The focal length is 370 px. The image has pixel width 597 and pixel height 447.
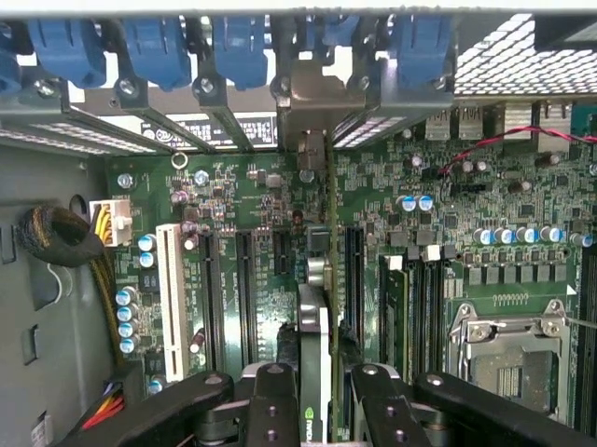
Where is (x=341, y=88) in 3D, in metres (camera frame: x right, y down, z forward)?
(0.012, -0.037, 0.097)

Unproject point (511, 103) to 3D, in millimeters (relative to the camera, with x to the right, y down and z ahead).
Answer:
(105, -61, 178)

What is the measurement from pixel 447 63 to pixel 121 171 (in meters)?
0.172

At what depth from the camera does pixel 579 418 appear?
0.227 meters

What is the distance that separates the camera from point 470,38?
10.1cm

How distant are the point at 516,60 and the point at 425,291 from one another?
128 millimetres

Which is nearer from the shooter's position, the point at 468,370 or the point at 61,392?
the point at 61,392

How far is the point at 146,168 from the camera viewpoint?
0.201m

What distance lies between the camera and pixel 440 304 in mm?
212

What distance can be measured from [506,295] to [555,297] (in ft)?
0.103

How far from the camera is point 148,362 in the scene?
0.679ft

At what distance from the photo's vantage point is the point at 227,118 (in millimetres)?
114

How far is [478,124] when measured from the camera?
192mm

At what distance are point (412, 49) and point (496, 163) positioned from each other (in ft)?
0.503

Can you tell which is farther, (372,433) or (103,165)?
(103,165)

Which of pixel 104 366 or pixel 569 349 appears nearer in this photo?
pixel 104 366

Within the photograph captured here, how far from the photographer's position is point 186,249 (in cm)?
20.3

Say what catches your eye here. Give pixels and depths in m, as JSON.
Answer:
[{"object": "gpu", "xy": [315, 345], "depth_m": 0.134}, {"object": "motherboard", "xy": [270, 196], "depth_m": 0.206}]
